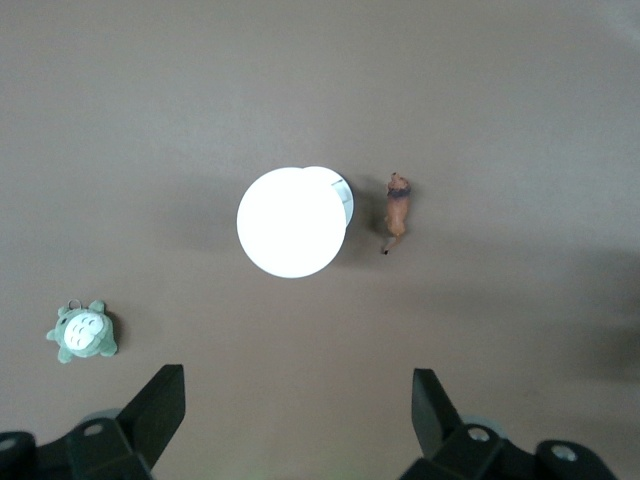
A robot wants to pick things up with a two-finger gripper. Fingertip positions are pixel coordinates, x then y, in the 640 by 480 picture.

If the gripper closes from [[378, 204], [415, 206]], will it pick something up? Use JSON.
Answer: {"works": true}

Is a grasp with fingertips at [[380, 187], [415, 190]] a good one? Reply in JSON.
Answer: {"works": true}

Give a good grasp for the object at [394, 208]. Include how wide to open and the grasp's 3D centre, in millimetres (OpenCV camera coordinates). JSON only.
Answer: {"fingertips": [[380, 204], [414, 204]], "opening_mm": 51, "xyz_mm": [111, -59, 578]}

